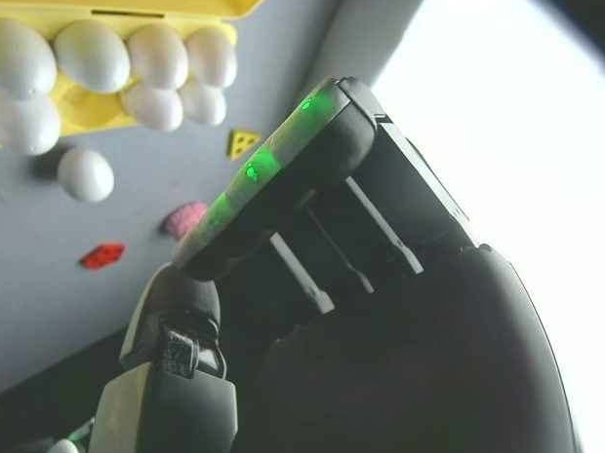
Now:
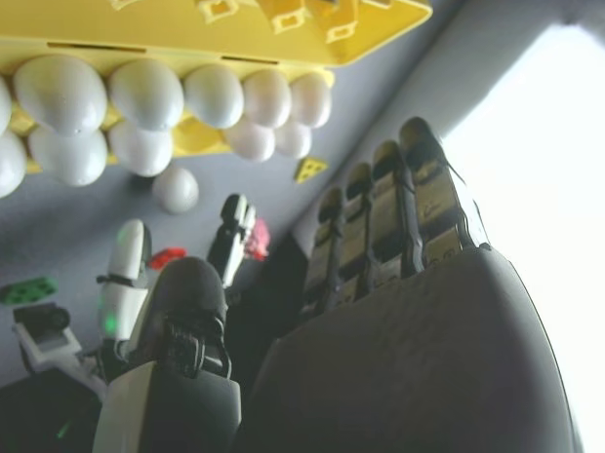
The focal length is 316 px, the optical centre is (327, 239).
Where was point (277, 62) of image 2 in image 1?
[163, 15]
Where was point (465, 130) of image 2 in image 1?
[388, 81]
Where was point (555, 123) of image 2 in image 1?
[469, 62]
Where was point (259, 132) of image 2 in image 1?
[160, 98]
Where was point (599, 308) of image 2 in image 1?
[534, 241]
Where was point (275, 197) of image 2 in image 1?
[211, 176]
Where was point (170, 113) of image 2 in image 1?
[38, 77]
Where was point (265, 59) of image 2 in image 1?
[147, 12]
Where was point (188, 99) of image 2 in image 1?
[61, 62]
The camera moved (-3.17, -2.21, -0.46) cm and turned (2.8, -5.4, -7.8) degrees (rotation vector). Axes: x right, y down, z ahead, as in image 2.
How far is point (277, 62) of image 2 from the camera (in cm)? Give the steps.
Same point in image 1: (163, 15)
Lens distortion: small
Without the rotation = (163, 15) rotated by (-2.8, 5.4, 7.8) degrees = (232, 29)
Disparity in x = 232 - 277 = -45 px
Pixels from centre = 232 - 327 = -95 px
Depth = (focal length * move right - pixels from centre * move ahead) / disparity = (316 * (-3.17) - (-95) * (-0.46)) / (-45) = (-1001.72 - 43.7) / (-45) = -1045.42 / (-45) = 23.2 cm
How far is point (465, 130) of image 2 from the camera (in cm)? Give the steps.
Same point in image 1: (388, 81)
Lens distortion: small
Without the rotation = (388, 81) rotated by (-2.8, 5.4, 7.8) degrees = (438, 108)
Disparity in x = 438 - 465 = -27 px
Pixels from centre = 438 - 327 = 111 px
Depth = (focal length * move right - pixels from centre * move ahead) / disparity = (316 * (-3.17) - 111 * (-0.46)) / (-27) = (-1001.72 - (-51.06)) / (-27) = -950.66 / (-27) = 35.2 cm
